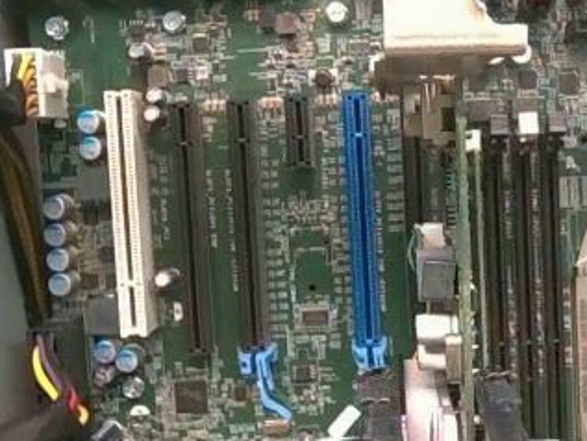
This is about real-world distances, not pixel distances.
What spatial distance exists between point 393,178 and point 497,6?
0.073 m

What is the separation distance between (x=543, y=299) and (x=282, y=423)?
0.348ft

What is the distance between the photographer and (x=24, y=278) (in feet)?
0.893

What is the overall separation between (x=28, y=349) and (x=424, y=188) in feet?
0.500

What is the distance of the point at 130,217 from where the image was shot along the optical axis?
26.1cm

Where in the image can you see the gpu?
[443,286]

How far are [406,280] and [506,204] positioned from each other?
46 millimetres

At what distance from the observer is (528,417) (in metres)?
0.262

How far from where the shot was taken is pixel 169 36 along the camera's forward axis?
0.879 ft

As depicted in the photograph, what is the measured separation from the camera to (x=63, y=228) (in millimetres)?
271

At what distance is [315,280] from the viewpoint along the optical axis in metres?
0.270

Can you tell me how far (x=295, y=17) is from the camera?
0.261 metres

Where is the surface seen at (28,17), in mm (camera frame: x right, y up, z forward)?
(-94, 73, 272)

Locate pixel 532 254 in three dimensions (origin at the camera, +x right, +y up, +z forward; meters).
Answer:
(0.087, -0.013, 0.258)

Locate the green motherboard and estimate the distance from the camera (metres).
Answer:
(269, 286), 0.272 metres

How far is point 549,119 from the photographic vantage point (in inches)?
9.35
